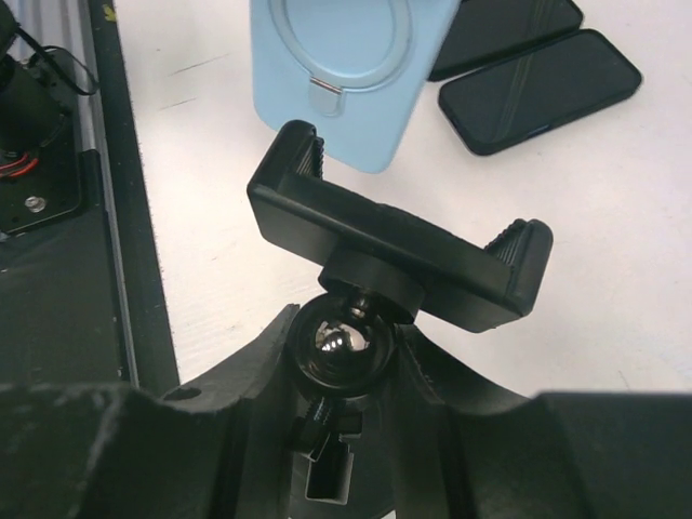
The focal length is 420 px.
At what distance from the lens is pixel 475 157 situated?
0.328 metres

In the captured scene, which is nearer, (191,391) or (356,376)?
(191,391)

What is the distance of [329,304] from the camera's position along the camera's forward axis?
0.106 m

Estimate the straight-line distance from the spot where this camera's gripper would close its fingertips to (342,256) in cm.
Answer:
5.1

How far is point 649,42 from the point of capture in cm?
35.5

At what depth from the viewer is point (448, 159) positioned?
0.329 metres

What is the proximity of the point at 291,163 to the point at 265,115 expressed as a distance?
123mm

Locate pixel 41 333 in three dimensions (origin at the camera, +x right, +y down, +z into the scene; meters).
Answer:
(-0.222, 0.050, 0.303)

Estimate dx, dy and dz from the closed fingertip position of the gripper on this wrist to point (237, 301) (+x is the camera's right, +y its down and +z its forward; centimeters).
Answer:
(-7.7, 0.8, 15.2)

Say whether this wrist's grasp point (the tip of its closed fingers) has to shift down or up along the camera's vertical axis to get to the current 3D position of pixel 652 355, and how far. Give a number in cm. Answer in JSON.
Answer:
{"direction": "down", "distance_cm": 3.8}

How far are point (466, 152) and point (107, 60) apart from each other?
36.4cm

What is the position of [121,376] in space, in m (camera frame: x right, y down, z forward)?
(-0.154, 0.076, 0.286)

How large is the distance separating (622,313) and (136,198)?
1.220 feet

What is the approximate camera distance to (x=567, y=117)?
0.325 meters

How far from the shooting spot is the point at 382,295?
0.100 m

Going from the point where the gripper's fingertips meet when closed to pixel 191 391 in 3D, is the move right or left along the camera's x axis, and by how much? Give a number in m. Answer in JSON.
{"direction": "left", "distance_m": 0.027}

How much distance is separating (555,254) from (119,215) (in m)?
0.337

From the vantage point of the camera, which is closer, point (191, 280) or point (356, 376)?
point (356, 376)

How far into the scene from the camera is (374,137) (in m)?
0.194

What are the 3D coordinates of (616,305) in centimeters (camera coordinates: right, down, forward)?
(17.6, 2.6, 27.4)

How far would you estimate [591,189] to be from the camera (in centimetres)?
30.7

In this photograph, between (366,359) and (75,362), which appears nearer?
(366,359)

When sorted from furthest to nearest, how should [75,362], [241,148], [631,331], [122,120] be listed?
[122,120] → [241,148] → [75,362] → [631,331]

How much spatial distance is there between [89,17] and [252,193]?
49.5 centimetres

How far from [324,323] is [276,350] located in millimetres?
13

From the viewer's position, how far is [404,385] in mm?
79

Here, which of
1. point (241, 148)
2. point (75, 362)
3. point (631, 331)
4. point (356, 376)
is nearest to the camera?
point (356, 376)
